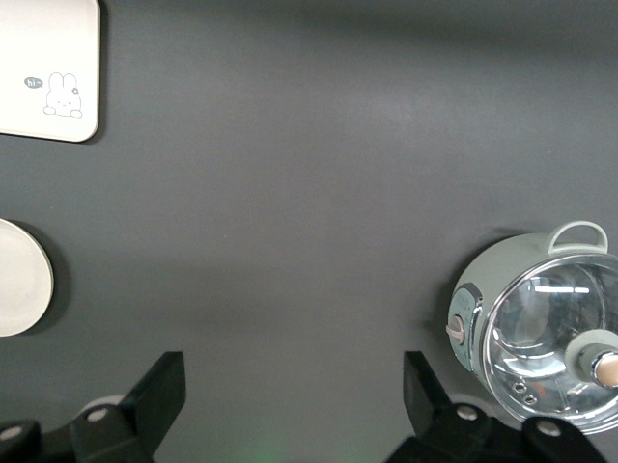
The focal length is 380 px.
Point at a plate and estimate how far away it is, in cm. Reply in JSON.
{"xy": [26, 275], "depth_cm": 60.7}
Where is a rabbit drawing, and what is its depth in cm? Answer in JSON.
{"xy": [63, 98], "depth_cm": 56.0}
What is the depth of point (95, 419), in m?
0.105
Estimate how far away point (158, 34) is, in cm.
54.1
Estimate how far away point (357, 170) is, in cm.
56.5
